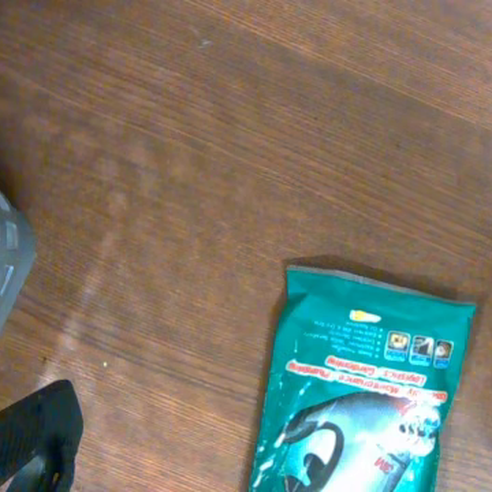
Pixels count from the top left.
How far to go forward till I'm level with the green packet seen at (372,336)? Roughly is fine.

181 millimeters.

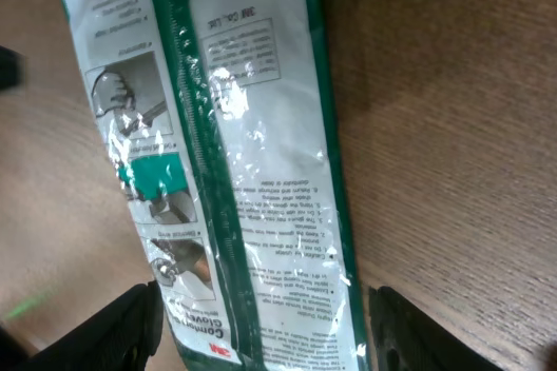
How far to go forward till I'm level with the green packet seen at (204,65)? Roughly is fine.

80 millimeters.

